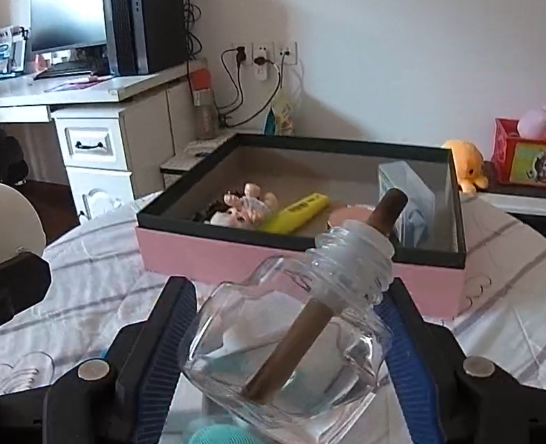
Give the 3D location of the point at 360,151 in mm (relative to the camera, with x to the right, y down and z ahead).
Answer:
(108, -86, 517)

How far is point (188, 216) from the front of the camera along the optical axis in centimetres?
44.8

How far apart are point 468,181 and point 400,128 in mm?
377

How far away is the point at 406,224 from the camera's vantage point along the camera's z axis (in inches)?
14.83

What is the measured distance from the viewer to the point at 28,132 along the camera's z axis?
215.3 cm

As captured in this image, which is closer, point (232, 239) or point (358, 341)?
point (358, 341)

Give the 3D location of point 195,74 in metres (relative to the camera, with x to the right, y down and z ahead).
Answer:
(-0.289, -0.537, 1.491)

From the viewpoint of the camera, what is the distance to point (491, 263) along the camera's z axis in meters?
0.365

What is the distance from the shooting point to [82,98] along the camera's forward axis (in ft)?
3.899

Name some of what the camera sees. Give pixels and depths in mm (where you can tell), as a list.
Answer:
- striped bedsheet (498, 329): 289 mm
- brown wick stick (325, 301): 108 mm
- clear glass bottle (290, 363)

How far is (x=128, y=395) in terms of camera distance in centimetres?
7.2

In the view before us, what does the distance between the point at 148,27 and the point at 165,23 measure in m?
0.105

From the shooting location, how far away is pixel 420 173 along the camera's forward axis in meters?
0.500

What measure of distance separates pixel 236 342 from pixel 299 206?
1.149 ft

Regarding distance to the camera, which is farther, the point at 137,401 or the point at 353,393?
the point at 353,393

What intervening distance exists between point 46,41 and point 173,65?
711mm

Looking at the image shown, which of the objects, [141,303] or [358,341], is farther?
[141,303]

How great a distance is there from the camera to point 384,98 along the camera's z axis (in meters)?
1.435
